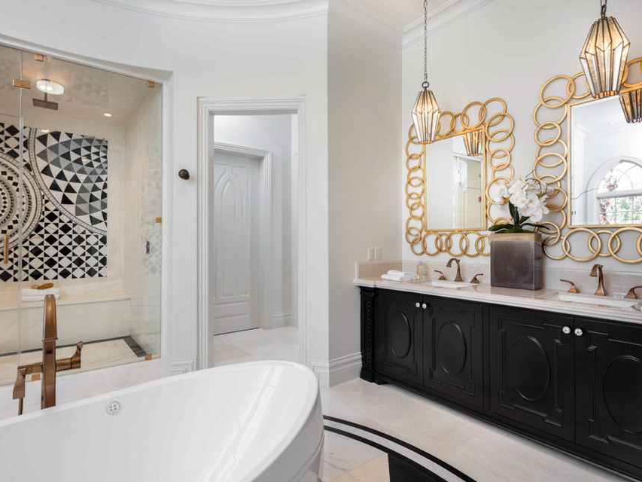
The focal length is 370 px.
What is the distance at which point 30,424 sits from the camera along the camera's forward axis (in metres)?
1.21

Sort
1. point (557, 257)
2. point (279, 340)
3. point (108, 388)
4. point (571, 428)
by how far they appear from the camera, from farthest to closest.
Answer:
1. point (279, 340)
2. point (108, 388)
3. point (557, 257)
4. point (571, 428)

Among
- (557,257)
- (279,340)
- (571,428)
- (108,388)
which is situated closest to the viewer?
(571,428)

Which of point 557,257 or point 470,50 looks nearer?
point 557,257

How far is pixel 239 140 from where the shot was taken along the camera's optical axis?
4.38 m

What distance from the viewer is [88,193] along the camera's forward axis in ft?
9.57

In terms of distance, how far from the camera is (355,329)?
3.02m

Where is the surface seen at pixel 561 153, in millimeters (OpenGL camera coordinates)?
(1541, 563, -2312)

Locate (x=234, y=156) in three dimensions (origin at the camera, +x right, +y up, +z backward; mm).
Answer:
(-1055, 1034, -4489)

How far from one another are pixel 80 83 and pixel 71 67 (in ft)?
0.37

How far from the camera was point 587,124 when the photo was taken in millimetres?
2186

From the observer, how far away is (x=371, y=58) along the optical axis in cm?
313

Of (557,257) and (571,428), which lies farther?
(557,257)

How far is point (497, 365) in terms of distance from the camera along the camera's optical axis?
83.7 inches

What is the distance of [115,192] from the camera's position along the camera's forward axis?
9.88ft

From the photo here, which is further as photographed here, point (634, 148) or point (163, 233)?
point (163, 233)

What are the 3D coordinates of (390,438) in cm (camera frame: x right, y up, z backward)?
(40, -113, -208)

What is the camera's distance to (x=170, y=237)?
9.49 feet

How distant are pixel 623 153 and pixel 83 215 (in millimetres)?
3693

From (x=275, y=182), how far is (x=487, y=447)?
3.58 m

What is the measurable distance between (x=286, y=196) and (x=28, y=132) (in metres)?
2.65

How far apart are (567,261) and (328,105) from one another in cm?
199

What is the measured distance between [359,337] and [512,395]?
126cm
